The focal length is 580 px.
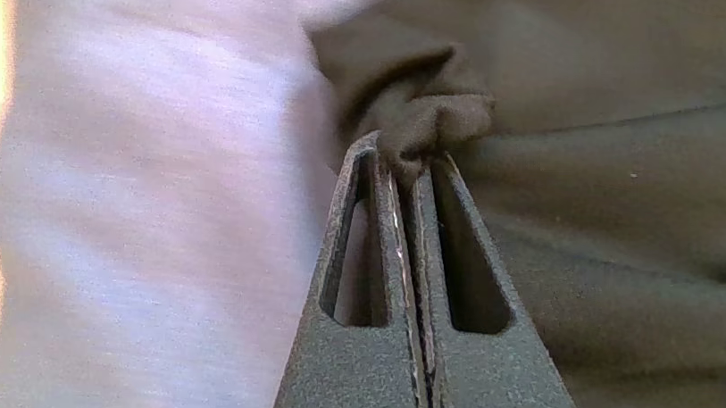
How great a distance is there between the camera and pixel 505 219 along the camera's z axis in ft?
0.45

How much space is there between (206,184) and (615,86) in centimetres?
10.4

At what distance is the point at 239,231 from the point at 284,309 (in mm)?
21

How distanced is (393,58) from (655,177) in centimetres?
6.6

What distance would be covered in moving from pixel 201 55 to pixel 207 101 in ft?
0.04

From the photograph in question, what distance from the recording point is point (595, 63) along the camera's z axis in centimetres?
14.5

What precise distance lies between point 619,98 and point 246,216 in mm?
96

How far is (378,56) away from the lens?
136mm

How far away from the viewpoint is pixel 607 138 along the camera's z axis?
136 millimetres

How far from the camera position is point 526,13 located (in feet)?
0.48

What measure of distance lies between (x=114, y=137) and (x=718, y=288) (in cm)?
14.7

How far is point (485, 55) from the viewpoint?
14.2 centimetres

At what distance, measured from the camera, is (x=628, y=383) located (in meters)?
0.13

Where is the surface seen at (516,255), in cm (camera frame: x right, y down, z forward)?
(3.4, 1.2, 13.3)

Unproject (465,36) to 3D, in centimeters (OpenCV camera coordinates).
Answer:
(2.5, -4.2, 14.3)

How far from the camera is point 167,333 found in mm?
137

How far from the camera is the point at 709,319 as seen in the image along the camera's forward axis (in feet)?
0.42

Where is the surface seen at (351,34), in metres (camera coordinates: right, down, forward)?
(-0.003, -0.042, 0.141)
